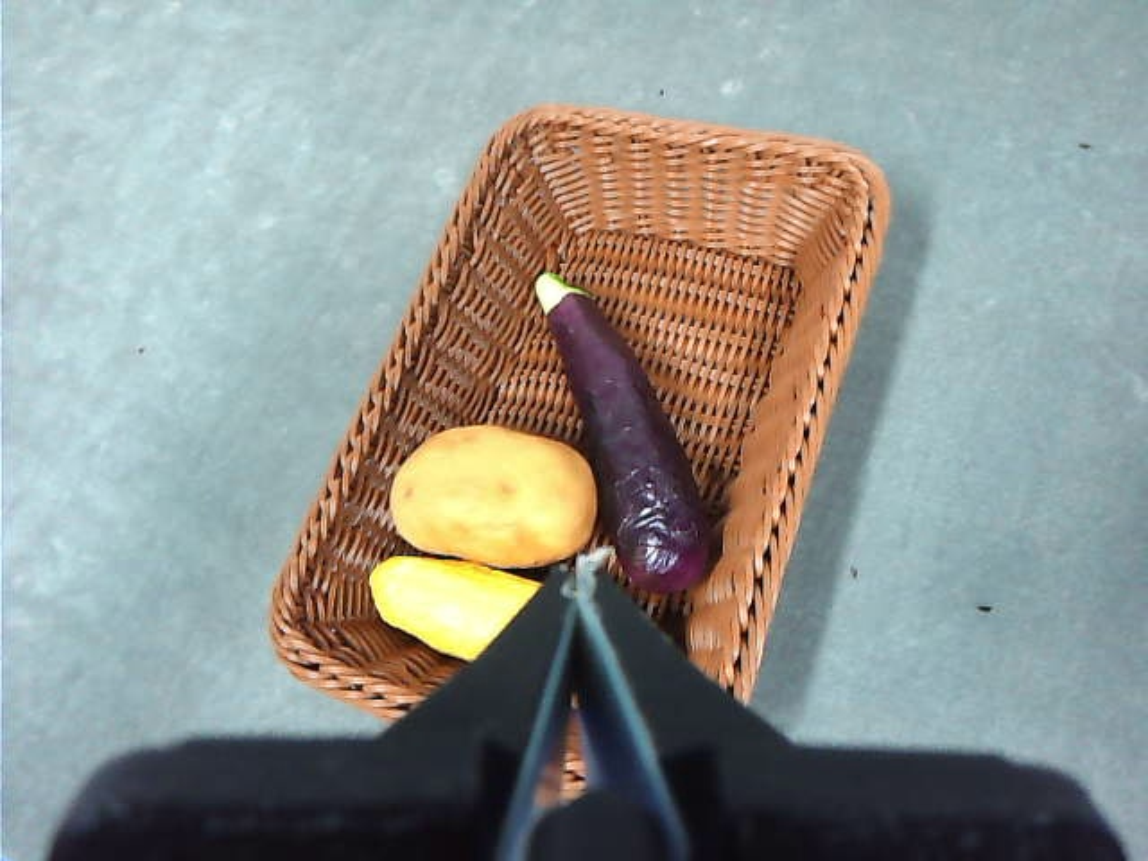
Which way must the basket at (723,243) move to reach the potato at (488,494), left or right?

left

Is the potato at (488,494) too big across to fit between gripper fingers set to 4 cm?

yes

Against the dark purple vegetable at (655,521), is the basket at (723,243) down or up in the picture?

up

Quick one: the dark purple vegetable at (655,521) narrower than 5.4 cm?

yes

